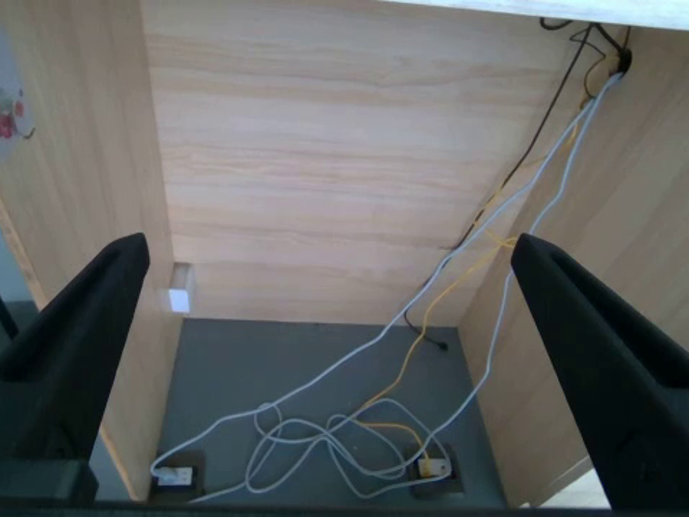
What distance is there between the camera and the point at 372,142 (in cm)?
92.0

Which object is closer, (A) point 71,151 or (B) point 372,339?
(A) point 71,151

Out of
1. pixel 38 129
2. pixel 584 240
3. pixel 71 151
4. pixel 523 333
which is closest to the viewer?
pixel 38 129

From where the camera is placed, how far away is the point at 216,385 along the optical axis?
1.10m

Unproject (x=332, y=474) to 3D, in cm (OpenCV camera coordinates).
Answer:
(-2.9, 46.5, 104.0)

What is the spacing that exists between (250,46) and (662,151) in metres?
0.62

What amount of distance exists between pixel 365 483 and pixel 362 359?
285mm

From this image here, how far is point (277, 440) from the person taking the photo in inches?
41.34

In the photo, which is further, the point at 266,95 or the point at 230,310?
the point at 230,310

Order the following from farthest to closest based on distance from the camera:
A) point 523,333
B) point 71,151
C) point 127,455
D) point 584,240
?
point 523,333 → point 584,240 → point 127,455 → point 71,151

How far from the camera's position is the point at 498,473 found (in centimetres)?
111.6

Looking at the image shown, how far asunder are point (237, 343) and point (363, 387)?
0.32 m

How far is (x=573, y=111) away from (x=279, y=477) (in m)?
0.90

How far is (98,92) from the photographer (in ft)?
1.74

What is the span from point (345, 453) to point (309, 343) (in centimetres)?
27.4

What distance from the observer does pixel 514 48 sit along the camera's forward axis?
0.83m

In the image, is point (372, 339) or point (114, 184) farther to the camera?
point (372, 339)

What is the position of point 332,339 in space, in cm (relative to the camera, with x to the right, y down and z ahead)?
(-3.5, 21.2, 123.8)

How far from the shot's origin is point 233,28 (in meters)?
0.75

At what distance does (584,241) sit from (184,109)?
28.41 inches

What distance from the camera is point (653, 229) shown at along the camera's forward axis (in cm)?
76.0

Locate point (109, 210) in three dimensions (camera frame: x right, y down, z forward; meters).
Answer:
(-0.289, -0.057, 0.583)

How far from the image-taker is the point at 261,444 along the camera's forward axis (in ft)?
3.41
